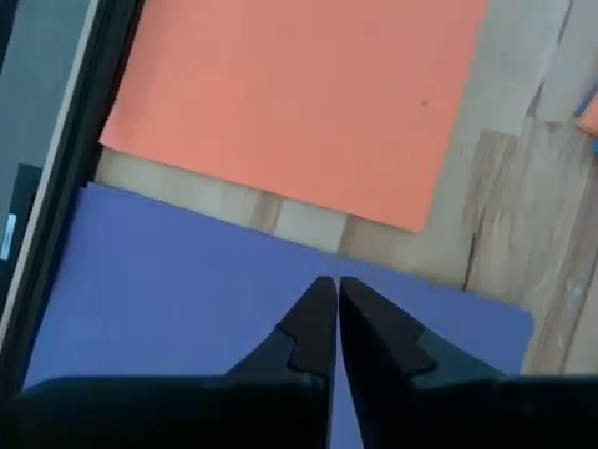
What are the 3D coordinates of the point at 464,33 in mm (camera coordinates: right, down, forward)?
(104, -121, 253)

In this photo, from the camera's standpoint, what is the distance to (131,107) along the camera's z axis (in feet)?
0.956

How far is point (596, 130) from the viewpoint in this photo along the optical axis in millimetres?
237

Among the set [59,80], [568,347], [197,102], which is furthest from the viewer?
[59,80]

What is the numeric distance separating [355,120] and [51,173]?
0.214 metres

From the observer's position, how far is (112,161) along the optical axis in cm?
29.3

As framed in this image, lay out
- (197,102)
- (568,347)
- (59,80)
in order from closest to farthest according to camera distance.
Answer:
(568,347)
(197,102)
(59,80)

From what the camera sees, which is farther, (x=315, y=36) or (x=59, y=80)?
(x=59, y=80)

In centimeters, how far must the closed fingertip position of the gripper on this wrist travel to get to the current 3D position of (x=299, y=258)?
15.4

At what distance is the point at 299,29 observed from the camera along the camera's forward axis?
0.272 m

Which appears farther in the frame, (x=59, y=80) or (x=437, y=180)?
(x=59, y=80)

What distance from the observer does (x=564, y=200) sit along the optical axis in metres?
0.238

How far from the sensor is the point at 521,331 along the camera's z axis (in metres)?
0.233

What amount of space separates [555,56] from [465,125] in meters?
0.067

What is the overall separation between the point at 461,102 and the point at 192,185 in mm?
185

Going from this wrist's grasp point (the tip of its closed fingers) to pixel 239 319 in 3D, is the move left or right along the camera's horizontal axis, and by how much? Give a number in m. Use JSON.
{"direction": "left", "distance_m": 0.051}

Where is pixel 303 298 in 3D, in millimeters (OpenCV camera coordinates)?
(1, 16, 88)

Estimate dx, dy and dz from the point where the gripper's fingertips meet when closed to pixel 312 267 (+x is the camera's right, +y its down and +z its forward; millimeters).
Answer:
(-3, 8, 152)

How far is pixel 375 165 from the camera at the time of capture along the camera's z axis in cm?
25.9

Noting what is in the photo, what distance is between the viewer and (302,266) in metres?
0.263

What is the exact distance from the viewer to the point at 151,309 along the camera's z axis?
0.279 metres

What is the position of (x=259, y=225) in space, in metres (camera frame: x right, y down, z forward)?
(-0.026, 0.000, 0.272)

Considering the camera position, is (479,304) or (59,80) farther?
(59,80)

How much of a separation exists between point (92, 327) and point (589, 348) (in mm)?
321

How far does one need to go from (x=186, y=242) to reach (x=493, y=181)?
20.3 cm

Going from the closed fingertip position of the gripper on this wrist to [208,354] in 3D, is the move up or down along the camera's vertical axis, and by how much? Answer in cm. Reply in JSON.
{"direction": "down", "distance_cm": 6.7}

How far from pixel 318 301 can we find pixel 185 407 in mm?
54
